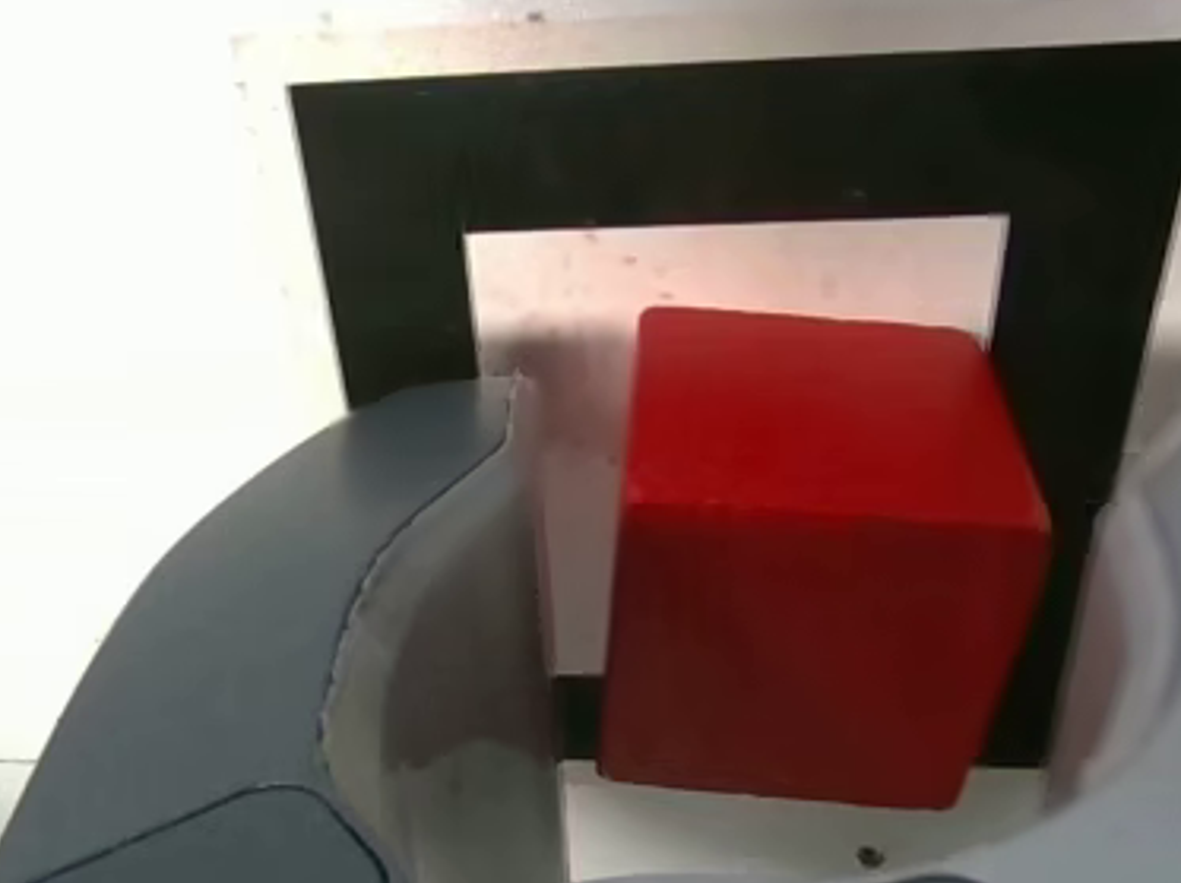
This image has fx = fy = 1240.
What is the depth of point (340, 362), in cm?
15.6
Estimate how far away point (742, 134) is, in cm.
13.4
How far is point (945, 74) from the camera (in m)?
0.128
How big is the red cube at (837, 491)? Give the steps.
True span: about 5.4 cm
Opposite edges: (810, 796), (853, 323)
Apparent span = sqrt((853 - 810)^2 + (796 - 323)^2) = 475 px
